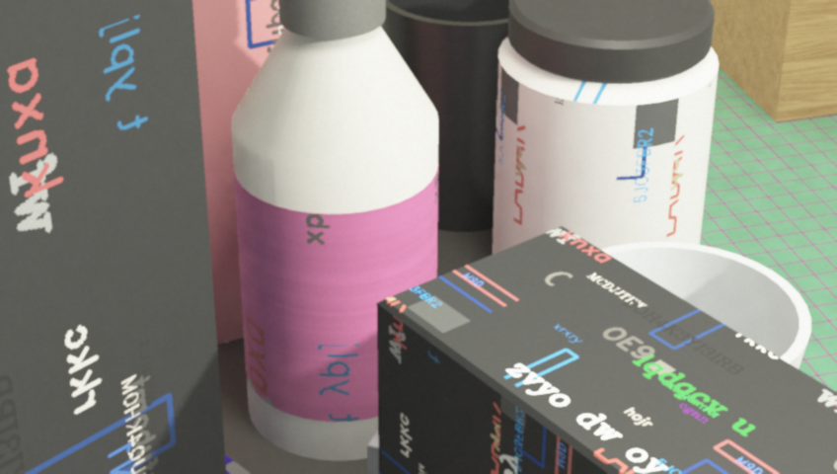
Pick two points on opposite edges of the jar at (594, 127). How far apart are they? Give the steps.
True span ≈ 7.2 cm
Edge pixels: (496, 127), (711, 127)
Apparent span = 711 - 496 = 215 px
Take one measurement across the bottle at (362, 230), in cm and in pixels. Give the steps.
True span ≈ 5.9 cm
Edge pixels: (238, 230), (436, 230)
Apparent span = 436 - 238 = 198 px
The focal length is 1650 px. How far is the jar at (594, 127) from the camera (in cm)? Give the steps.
Distance = focal length × true span / apparent span = 1650 × 7.2 / 215 = 55.3 cm
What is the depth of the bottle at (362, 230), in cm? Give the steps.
Distance = focal length × true span / apparent span = 1650 × 5.9 / 198 = 49.2 cm
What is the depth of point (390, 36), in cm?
59.4
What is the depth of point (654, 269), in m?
0.473
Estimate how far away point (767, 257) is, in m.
2.104
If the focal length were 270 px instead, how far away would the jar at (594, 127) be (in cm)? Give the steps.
Distance = focal length × true span / apparent span = 270 × 7.2 / 215 = 9.0 cm
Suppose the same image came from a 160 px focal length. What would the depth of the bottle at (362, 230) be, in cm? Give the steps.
Distance = focal length × true span / apparent span = 160 × 5.9 / 198 = 4.8 cm
